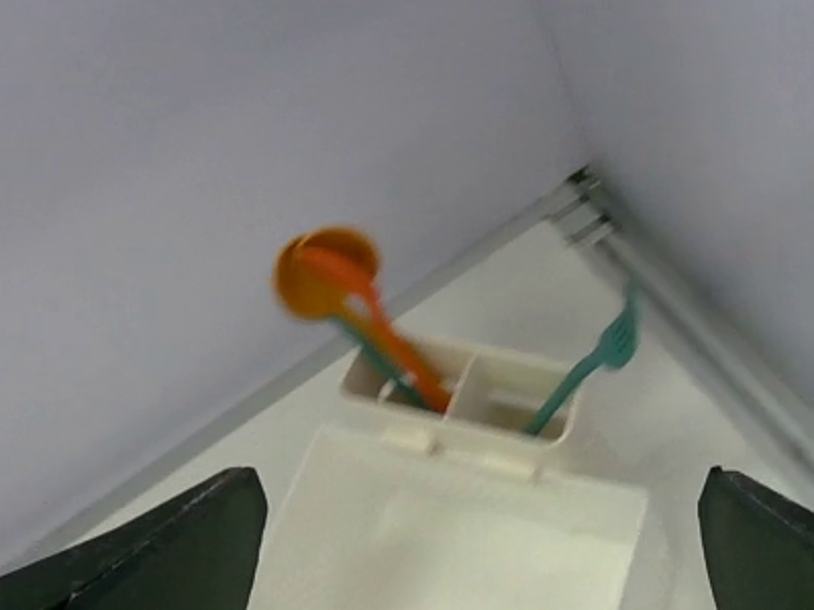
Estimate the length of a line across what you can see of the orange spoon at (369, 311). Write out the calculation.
Actual size: about 10.0 cm
Edges: (299, 247), (436, 373)
Size in pixels = sqrt((436 - 299)^2 + (373 - 247)^2) = 186 px
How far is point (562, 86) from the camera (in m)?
0.592
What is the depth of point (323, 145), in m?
0.539
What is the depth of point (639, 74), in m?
0.462
